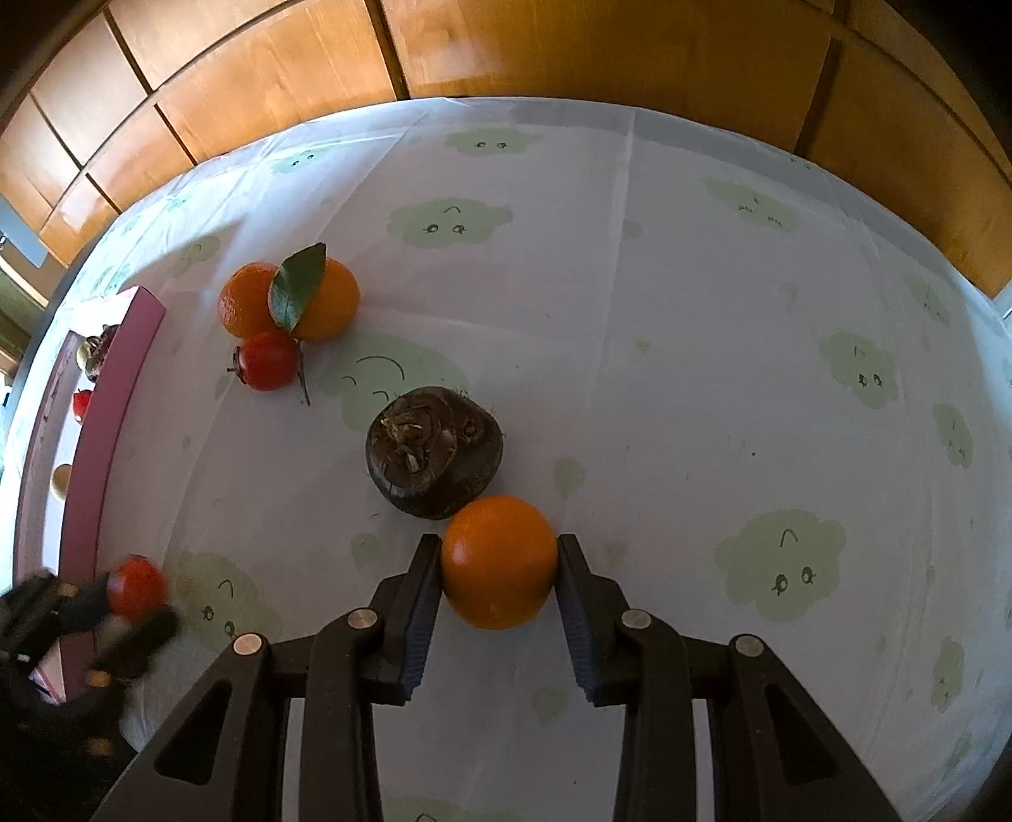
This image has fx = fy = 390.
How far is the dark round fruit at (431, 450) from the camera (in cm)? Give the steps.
Real size ≈ 4.1 cm
Edges: (385, 497), (477, 405)
Apparent size = √((477 − 385)² + (497 − 405)²) = 130 px
Distance from the camera = focal length × real size / apparent size = 390 × 4.1 / 130 = 12.3 cm
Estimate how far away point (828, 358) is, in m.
0.136
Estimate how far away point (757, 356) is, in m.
0.140
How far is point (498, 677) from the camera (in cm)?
11.1
